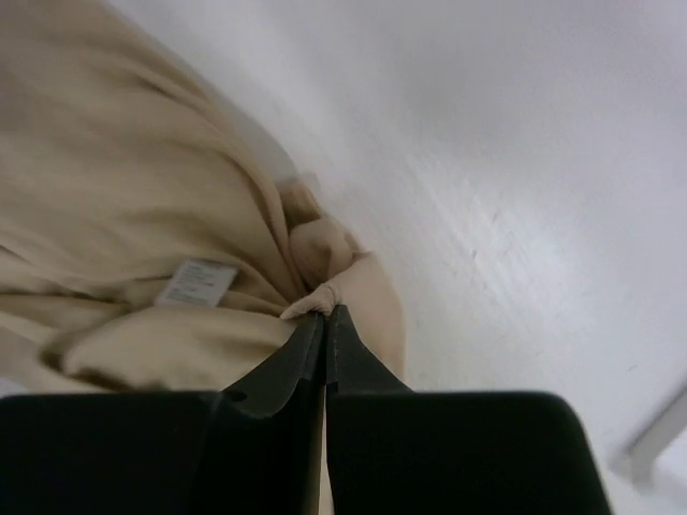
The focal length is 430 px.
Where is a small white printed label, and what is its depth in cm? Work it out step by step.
Location: (199, 283)
Edge pixels: (196, 305), (197, 259)
Size in the image = √((197 - 196)² + (305 - 259)²) = 46 px
Physical size ≈ 2.5 cm
Distance from the camera = focal length · physical size / size in the image = 430 · 2.5 / 46 = 23.4 cm
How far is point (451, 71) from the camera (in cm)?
23.4
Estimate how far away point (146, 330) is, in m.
0.212
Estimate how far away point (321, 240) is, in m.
0.223
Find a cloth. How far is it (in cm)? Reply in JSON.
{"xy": [130, 179], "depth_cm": 21.8}
